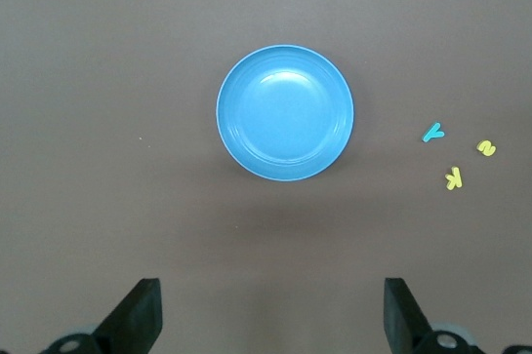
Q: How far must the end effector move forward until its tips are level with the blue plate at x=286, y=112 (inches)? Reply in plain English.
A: Moving straight along its axis, the tool tip reaches the level of the blue plate after 16.0 in.
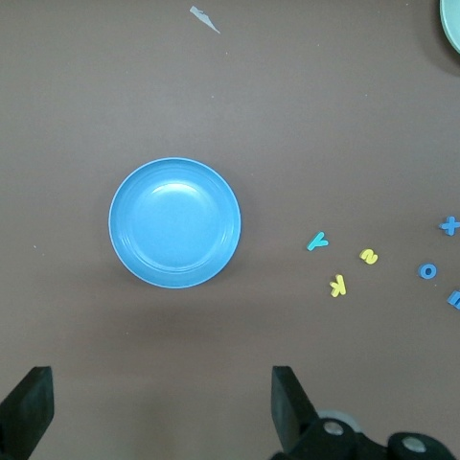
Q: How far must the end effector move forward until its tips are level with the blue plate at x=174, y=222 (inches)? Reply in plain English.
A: Moving straight along its axis, the tool tip reaches the level of the blue plate after 16.4 in.
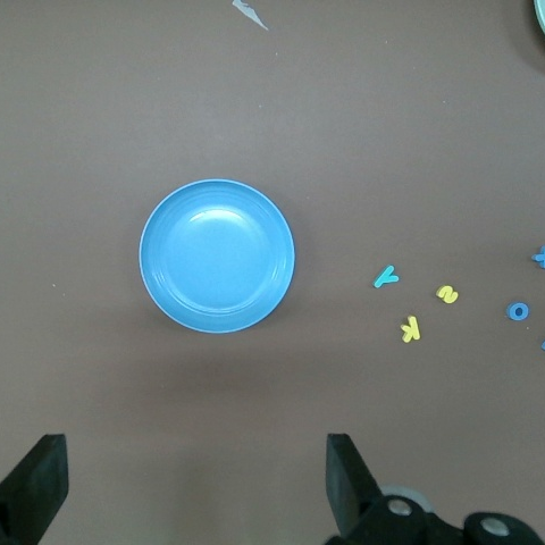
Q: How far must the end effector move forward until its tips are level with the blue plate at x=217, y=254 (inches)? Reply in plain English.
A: Moving straight along its axis, the tool tip reaches the level of the blue plate after 16.6 in.
